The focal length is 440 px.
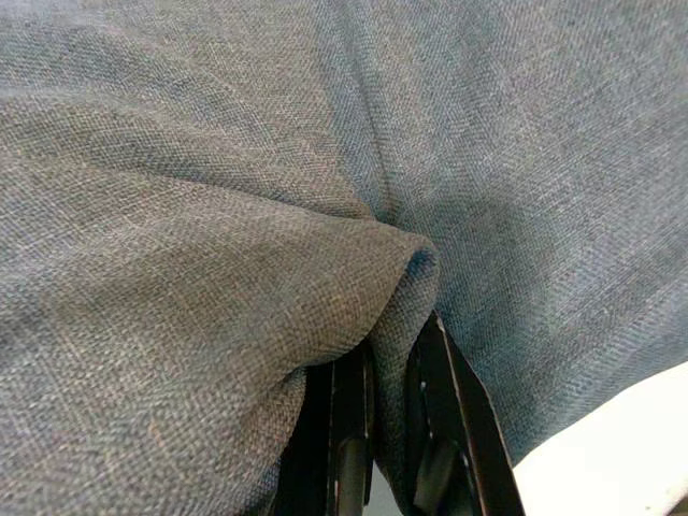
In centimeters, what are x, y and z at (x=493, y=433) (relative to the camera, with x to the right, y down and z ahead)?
(2.2, 2.6, 6.5)

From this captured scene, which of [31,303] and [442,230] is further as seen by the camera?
[442,230]

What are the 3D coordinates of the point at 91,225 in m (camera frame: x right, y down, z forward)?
(-0.041, -0.005, 0.069)

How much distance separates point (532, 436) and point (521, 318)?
0.022m

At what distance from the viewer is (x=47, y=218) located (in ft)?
0.226

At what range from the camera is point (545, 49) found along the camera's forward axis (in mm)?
86

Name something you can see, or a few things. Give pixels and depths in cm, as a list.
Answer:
- grey pillow [215, 270]: 6.7 cm

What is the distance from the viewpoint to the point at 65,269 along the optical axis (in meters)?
0.064

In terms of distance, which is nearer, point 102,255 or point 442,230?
point 102,255

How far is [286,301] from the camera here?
0.206 ft

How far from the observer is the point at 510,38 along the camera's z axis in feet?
0.290

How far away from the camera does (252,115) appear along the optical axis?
0.313ft

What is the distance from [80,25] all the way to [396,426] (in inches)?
4.12

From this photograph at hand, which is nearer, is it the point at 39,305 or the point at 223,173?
the point at 39,305

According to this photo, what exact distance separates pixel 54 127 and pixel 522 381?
0.098 metres

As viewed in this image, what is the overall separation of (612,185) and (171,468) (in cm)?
8.8

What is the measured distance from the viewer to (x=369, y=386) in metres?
0.066

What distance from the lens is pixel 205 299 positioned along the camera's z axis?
0.064m
